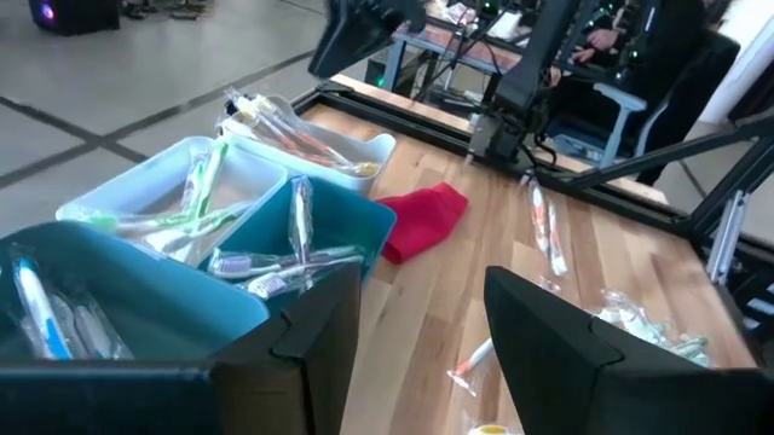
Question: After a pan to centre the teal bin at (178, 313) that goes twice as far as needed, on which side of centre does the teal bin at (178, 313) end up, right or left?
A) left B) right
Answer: B

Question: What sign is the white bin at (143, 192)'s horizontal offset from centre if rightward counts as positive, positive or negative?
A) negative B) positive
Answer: A

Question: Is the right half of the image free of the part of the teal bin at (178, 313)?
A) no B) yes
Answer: B

